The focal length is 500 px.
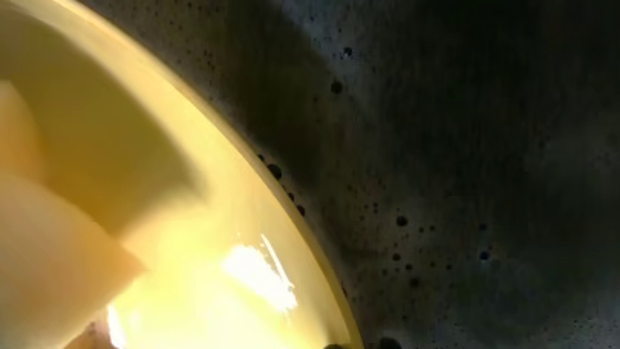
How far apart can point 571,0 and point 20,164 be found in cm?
10.2

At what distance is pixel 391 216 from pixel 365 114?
2.0cm

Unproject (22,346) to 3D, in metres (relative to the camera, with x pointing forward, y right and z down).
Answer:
(0.075, -0.042, 0.026)

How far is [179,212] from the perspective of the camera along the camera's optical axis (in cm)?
10.5

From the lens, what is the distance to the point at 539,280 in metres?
0.09

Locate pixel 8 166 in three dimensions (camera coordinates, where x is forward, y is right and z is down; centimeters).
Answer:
(9.5, -5.5, -0.1)

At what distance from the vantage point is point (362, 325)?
0.10 m

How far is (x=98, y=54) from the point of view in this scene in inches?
3.88

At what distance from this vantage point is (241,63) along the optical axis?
0.304ft

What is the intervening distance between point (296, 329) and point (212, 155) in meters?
0.04

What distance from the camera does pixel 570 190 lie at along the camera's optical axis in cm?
8.4

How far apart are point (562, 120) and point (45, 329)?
9.0 cm

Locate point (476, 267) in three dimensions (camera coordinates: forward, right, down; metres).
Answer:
(0.091, 0.032, 0.017)

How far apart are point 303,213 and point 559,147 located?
0.156ft

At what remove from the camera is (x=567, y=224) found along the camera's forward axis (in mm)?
85

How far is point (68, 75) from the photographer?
4.01 inches

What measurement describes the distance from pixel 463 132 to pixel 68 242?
2.81 inches

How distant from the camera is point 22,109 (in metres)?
0.10
